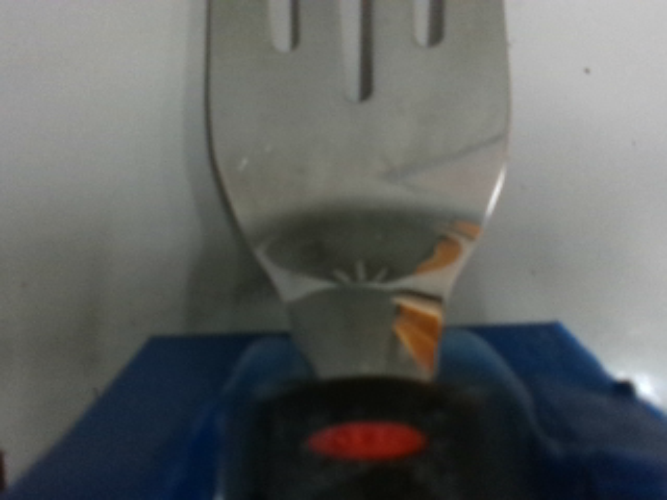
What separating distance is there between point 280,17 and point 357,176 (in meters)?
0.026

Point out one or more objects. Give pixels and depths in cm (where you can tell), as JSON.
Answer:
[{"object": "slotted spatula blade", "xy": [355, 146], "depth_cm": 8.6}, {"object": "blue block", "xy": [126, 407]}]

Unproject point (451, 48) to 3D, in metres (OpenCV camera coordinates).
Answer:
(0.015, -0.028, 0.089)

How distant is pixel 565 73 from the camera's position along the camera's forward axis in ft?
0.298

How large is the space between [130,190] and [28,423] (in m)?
0.034

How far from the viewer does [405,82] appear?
0.088 meters

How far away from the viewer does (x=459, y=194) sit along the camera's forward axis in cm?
8.5

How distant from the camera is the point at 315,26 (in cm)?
9.0

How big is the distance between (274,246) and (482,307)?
0.096 feet

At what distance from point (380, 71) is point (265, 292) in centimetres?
3.4

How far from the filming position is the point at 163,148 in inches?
3.59

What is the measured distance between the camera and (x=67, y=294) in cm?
8.8

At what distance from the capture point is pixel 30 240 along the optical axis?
0.294 ft

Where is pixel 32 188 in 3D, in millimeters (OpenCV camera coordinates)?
(-44, -9, 91)

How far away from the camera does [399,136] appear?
0.086 meters
